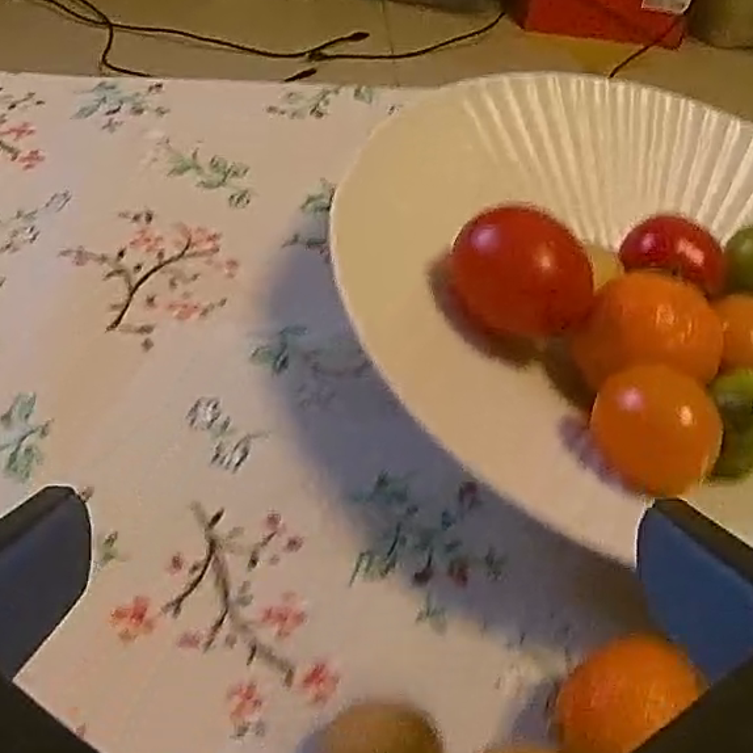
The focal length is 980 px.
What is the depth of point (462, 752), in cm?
19.9
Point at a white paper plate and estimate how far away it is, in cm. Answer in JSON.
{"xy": [593, 151], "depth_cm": 33.3}
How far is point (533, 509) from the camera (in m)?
0.200
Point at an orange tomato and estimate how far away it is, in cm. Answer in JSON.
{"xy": [652, 417], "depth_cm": 22.5}
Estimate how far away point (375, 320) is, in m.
0.239
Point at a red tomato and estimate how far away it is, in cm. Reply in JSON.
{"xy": [521, 269], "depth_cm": 25.3}
